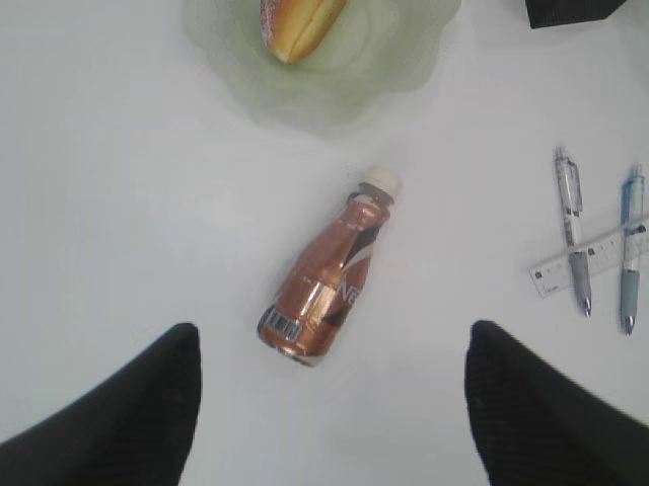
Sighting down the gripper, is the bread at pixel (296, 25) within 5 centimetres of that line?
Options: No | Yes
No
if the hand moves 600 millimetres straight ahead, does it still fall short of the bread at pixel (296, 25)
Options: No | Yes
No
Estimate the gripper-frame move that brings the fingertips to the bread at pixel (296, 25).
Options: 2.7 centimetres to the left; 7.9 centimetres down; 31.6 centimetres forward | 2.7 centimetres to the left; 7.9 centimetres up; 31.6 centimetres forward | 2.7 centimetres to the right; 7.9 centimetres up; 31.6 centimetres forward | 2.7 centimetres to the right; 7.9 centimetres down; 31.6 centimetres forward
2.7 centimetres to the left; 7.9 centimetres up; 31.6 centimetres forward
